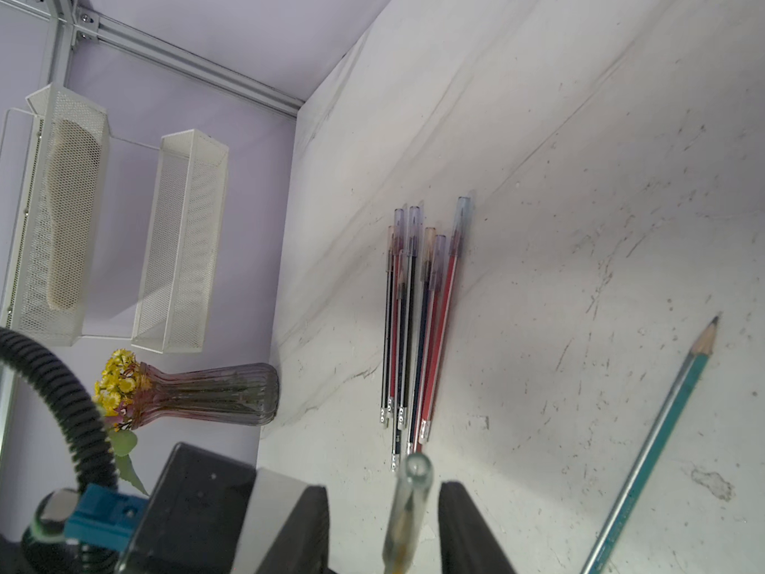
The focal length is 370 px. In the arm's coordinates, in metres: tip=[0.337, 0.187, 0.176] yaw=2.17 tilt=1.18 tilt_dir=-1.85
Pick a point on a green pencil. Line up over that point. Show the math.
Green pencil: at (643, 468)
Where the gripper would land: (668, 470)
Offset right in the picture: about -0.008 m
Offset up in the picture: about 0.001 m
Picture right, in the arm's axes = (cos(yaw), sin(yaw)) = (cos(2.17), sin(2.17)) = (-0.564, 0.826)
Picture up, in the arm's axes = (-sin(yaw), cos(yaw)) = (-0.826, -0.564)
Move = offset right * picture right + offset up * picture up = -0.008 * (-0.564, 0.826) + 0.001 * (-0.826, -0.564) = (0.004, -0.007) m
New position = tip + move = (0.337, 0.187) + (0.004, -0.007) = (0.341, 0.180) m
Distance to move = sqrt(0.004^2 + (-0.007)^2) = 0.008 m
Already lined up (within 0.02 m)? 0.008 < 0.02, so yes
